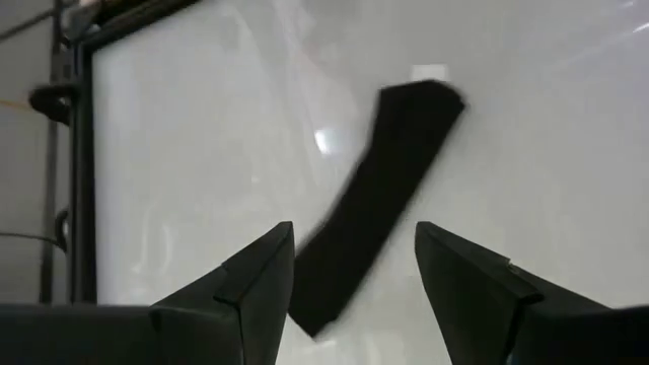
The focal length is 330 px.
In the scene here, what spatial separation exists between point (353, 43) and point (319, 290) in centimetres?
28.1

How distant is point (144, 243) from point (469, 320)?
0.393 m

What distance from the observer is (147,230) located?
1.258ft

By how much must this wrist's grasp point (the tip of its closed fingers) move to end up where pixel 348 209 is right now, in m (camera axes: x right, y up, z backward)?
(0.011, -0.005, -0.216)

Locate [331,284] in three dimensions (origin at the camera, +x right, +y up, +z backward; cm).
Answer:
(0.4, -9.2, -30.6)

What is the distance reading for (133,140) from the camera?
0.422 meters

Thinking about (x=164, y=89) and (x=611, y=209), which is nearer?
(x=611, y=209)

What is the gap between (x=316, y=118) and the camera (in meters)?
0.370

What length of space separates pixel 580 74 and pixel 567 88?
20 millimetres

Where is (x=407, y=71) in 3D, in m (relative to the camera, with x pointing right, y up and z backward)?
(0.089, 0.126, -0.363)

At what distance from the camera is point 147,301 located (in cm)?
35.6

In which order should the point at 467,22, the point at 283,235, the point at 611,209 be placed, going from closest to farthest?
the point at 283,235 → the point at 611,209 → the point at 467,22

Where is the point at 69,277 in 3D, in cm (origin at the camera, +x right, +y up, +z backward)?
(-29.3, -10.4, -36.9)

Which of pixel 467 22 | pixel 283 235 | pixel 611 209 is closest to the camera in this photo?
pixel 283 235

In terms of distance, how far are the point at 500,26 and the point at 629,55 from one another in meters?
0.118

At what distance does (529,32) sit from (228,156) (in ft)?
1.162

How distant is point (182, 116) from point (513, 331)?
1.408 ft

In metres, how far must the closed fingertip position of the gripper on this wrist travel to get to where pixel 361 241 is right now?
0.210

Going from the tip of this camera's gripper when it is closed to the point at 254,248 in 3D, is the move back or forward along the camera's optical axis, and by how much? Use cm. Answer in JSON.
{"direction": "back", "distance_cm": 2.7}

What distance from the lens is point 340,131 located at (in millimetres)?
359

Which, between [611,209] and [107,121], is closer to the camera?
[611,209]

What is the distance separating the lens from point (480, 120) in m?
0.327

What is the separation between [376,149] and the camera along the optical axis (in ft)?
1.108

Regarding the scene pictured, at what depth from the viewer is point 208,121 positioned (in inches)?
15.81

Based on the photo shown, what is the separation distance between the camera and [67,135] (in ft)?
1.434

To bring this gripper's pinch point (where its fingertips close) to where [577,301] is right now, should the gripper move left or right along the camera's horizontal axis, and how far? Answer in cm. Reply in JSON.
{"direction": "right", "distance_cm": 3.6}
